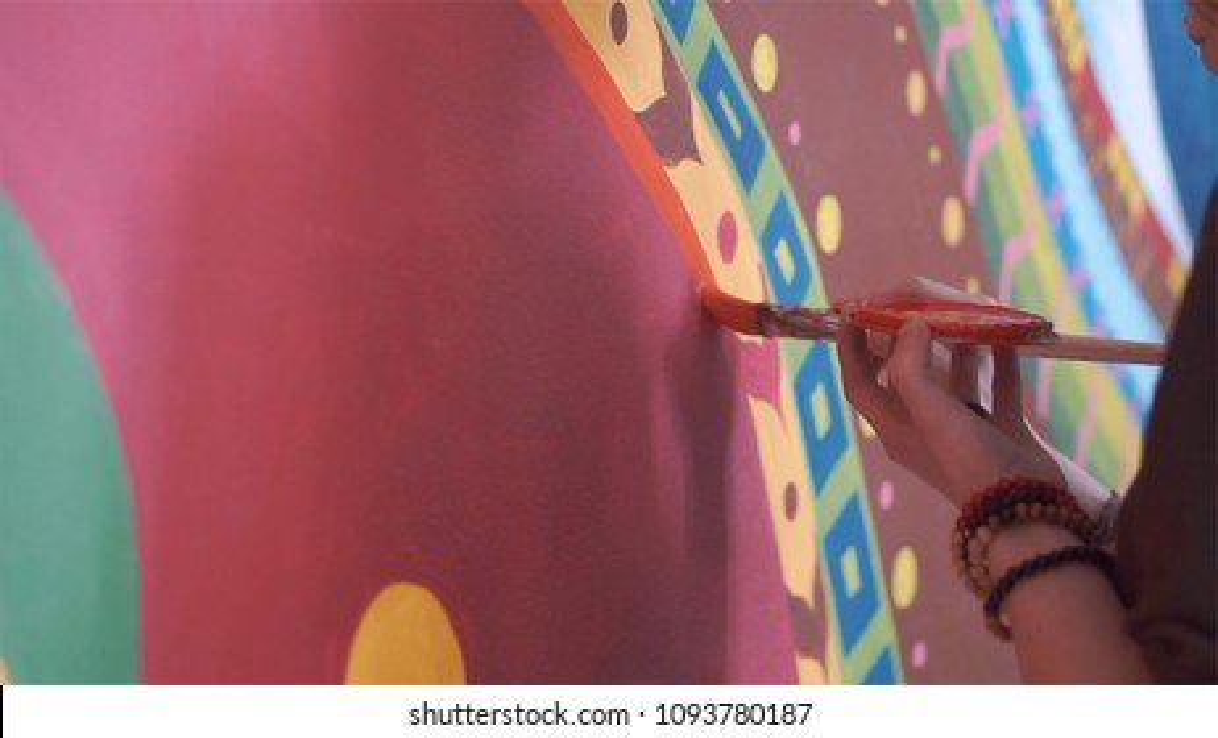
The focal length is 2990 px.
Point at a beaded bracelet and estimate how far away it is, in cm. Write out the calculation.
Position in the image: (1008, 512)
Endpoints: (950, 549), (1074, 499)
Span in pixels = √((1074 - 950)² + (549 - 499)²) = 134 px
Real span ≈ 6.0 cm
Distance = focal length × real span / span in pixels = 2990 × 6.0 / 134 = 133.9 cm
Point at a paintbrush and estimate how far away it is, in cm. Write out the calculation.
Position in the image: (829, 330)
Endpoints: (702, 304), (1161, 357)
Span in pixels = √((1161 - 702)² + (357 - 304)²) = 462 px
Real span ≈ 26.9 cm
Distance = focal length × real span / span in pixels = 2990 × 26.9 / 462 = 174.1 cm
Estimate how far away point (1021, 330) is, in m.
1.572
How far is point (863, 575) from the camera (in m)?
1.991
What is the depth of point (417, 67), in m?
1.563
